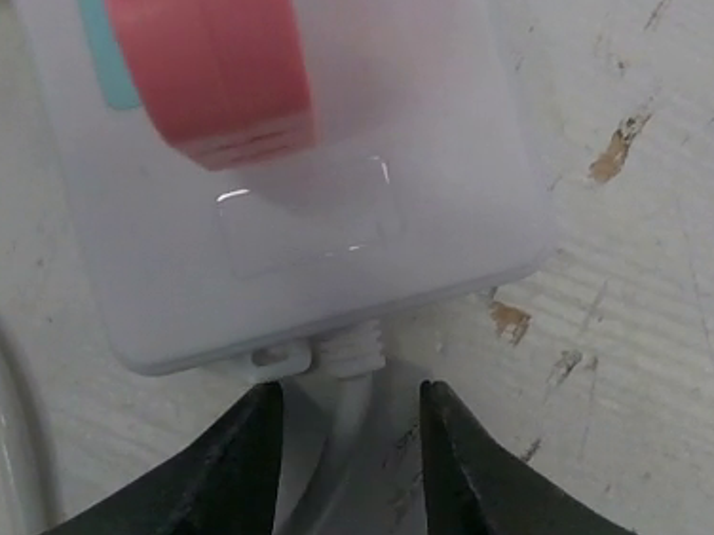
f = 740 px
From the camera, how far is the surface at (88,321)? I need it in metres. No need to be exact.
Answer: It's roughly 0.16 metres from the lens.
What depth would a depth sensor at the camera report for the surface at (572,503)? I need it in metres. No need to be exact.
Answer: It's about 0.09 metres away.
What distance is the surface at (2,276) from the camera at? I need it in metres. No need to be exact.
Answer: Its depth is about 0.16 metres.
